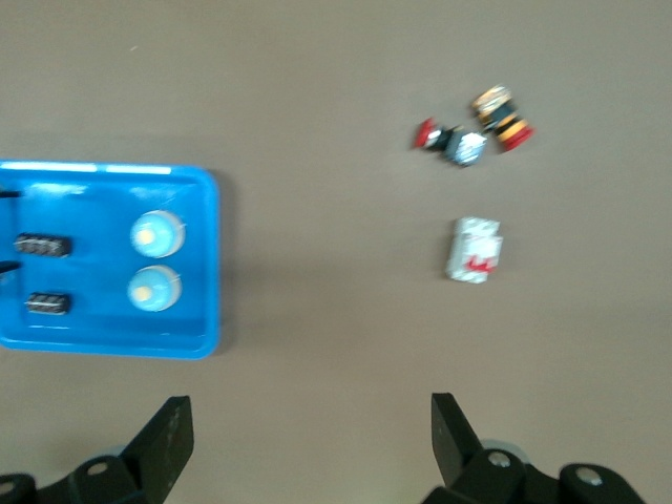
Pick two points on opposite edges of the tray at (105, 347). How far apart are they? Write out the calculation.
Physical size: about 26.2 cm
Edges: (107, 354), (112, 164)
Apparent size = sqrt((112 - 107)^2 + (354 - 164)^2) = 190 px
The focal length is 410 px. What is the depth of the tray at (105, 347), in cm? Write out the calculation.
Distance = focal length * physical size / apparent size = 410 * 26.2 / 190 = 56.5 cm
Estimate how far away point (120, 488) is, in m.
0.094
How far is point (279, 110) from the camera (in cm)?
53.4
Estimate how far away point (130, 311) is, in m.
0.585
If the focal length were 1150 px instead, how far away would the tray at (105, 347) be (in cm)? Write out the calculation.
Distance = focal length * physical size / apparent size = 1150 * 26.2 / 190 = 158.6 cm
